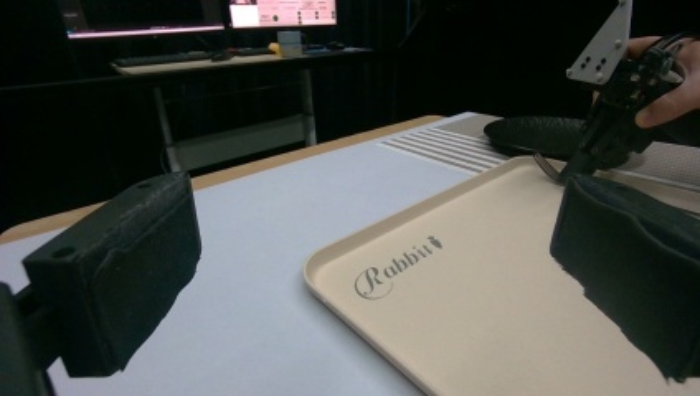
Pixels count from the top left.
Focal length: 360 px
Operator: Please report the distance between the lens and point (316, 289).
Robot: Point (316, 289) appears at a camera distance of 0.261 m.
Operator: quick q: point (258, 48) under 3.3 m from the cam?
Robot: yep
